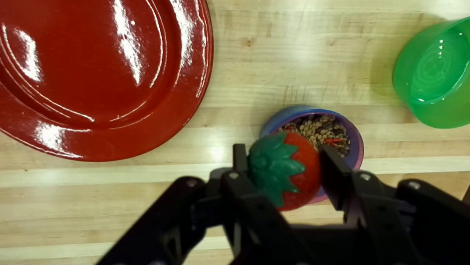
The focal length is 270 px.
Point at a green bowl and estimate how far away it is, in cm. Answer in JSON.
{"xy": [431, 79], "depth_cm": 31.6}
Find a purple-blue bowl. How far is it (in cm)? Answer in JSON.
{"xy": [297, 111], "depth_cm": 28.0}
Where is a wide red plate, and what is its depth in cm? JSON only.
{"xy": [107, 60], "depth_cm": 28.0}
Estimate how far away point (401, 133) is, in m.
0.350
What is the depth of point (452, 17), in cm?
29.1
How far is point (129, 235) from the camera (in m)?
0.087
